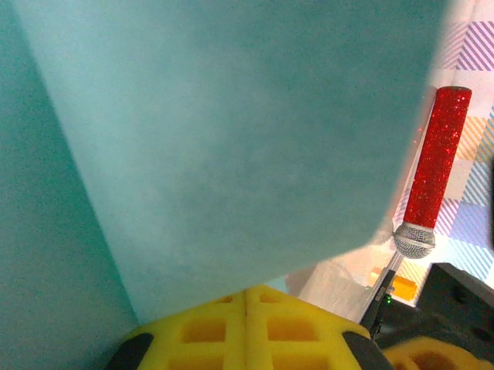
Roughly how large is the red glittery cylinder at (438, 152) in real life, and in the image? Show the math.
Actual span ≈ 18.4 cm
Edge pixels: (419, 225), (456, 87)
Span in the image = sqrt((456 - 419)^2 + (225 - 87)^2) = 143 px
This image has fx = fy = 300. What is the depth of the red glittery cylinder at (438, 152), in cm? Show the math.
Depth = focal length * actual span / span in the image = 300 * 18.4 / 143 = 38.6 cm
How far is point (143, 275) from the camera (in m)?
0.065
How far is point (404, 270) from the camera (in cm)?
74.0
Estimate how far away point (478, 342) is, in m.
0.097
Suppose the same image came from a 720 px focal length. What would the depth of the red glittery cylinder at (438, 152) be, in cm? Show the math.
Depth = focal length * actual span / span in the image = 720 * 18.4 / 143 = 92.6 cm
